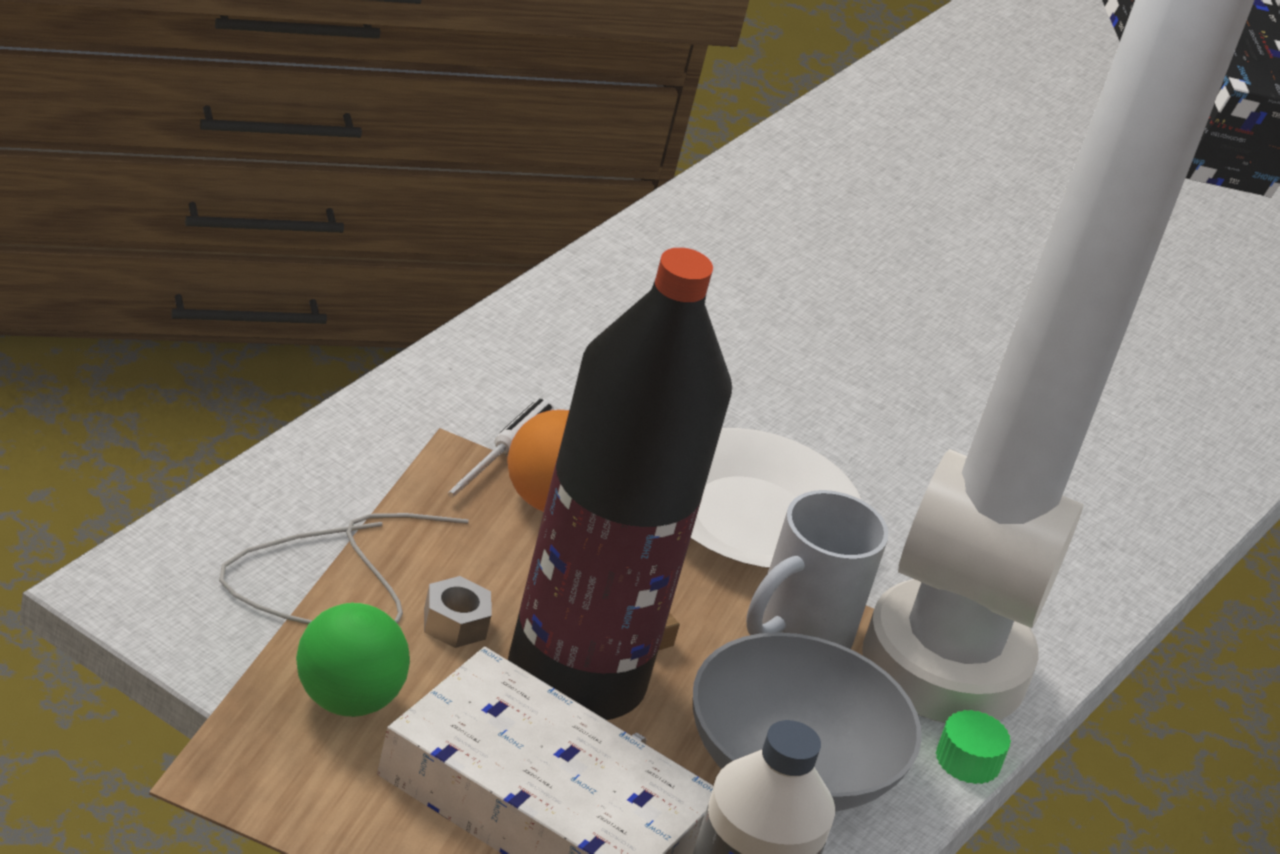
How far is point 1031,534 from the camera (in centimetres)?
194.0

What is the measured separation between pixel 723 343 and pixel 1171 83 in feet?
1.795

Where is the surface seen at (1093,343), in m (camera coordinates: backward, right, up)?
(-1.888, 0.266, 0.049)

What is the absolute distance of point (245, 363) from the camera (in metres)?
3.498

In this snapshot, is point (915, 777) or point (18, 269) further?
point (18, 269)

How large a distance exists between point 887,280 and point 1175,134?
0.581 metres

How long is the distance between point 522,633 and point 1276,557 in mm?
1853

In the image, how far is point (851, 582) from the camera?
198.8cm

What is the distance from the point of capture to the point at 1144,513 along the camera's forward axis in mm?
2231

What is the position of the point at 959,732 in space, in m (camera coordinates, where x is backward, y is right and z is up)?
(-1.974, 0.196, -0.187)

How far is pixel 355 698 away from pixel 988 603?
0.393 metres

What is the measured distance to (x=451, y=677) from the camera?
1888mm

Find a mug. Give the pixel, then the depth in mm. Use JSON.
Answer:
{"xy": [821, 569], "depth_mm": 1980}

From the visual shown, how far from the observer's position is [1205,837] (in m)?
3.219

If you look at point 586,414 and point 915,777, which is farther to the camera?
point 915,777

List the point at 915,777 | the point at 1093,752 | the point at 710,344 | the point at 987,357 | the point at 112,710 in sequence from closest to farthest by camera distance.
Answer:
the point at 710,344
the point at 915,777
the point at 987,357
the point at 112,710
the point at 1093,752

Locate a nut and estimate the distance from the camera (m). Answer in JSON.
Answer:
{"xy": [456, 622], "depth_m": 1.958}

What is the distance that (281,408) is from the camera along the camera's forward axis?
3.449m

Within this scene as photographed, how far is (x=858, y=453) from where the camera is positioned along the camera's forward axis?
2.217 metres
